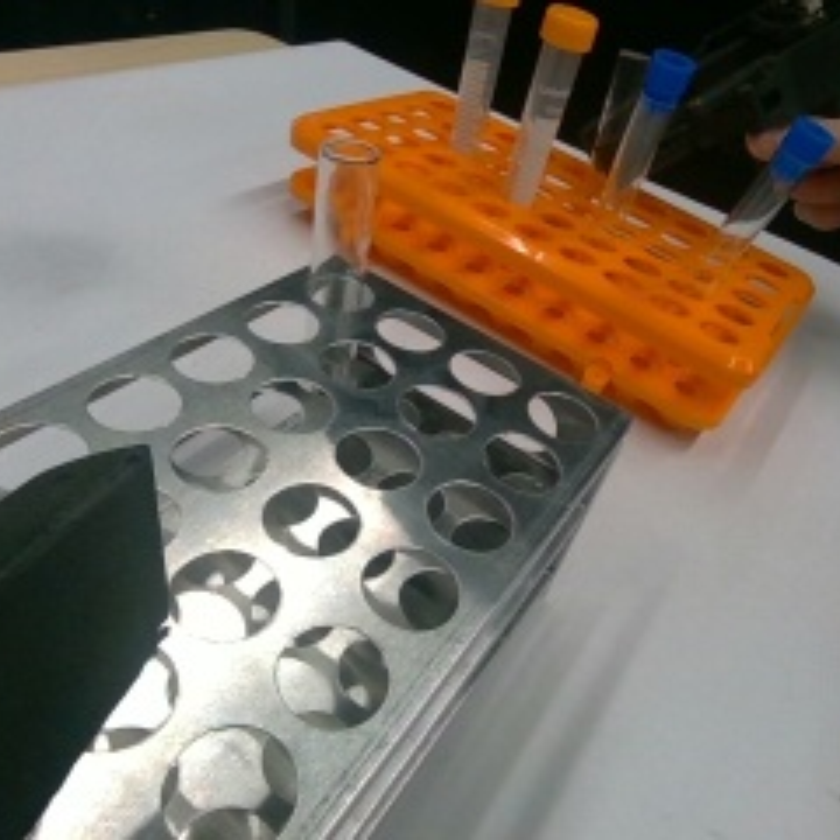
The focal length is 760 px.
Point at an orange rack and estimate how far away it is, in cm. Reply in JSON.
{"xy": [593, 288], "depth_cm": 30.7}
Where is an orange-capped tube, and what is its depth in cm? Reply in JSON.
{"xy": [537, 131], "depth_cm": 32.1}
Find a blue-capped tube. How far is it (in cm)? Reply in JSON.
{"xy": [670, 68], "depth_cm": 27.6}
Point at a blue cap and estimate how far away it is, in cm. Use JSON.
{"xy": [803, 148], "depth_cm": 27.1}
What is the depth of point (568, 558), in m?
0.259
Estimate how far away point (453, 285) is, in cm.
34.3
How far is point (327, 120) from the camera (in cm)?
36.9
